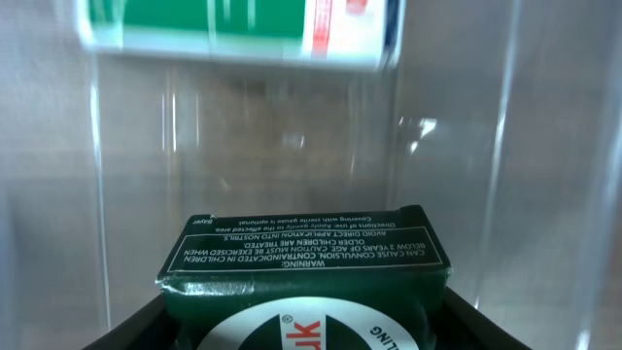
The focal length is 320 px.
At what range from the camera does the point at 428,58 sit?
0.545 ft

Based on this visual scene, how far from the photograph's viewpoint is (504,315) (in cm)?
20.0

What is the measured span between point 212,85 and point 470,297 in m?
0.192

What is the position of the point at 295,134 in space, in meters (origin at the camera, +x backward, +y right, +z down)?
(-0.160, -0.008, -0.021)

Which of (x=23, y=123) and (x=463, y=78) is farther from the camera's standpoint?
(x=463, y=78)

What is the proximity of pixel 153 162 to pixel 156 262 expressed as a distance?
5.0 cm

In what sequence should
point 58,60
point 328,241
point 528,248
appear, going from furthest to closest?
point 528,248 > point 58,60 > point 328,241

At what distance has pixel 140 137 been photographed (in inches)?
5.80

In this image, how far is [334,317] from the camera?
2.72 inches

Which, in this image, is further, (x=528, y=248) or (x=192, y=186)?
(x=528, y=248)

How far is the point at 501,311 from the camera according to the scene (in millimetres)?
199

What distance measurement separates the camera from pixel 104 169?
147 millimetres

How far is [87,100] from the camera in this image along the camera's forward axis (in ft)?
0.464

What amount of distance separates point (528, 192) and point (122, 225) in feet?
0.741

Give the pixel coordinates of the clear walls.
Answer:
[549, 175]

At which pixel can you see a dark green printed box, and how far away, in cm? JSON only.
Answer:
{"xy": [303, 255], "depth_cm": 7.2}

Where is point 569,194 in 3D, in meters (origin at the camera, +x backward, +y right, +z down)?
(-0.195, 0.160, 0.012)

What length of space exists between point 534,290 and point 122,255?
0.796ft

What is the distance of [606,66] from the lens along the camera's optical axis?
0.186m
